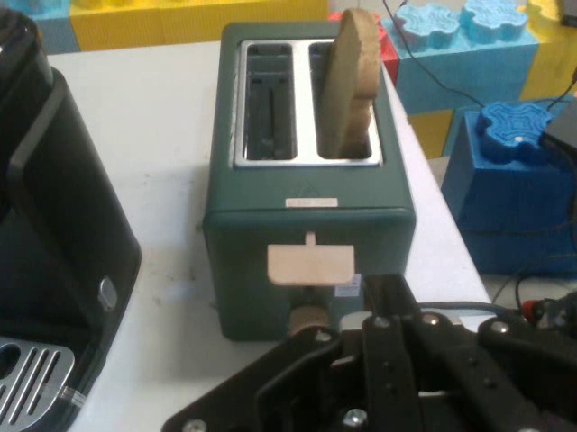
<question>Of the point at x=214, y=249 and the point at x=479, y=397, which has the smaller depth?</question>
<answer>The point at x=479, y=397</answer>
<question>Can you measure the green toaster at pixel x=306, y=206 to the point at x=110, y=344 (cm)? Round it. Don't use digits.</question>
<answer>Twenty-one centimetres</answer>
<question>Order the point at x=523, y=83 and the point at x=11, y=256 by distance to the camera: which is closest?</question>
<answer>The point at x=11, y=256</answer>
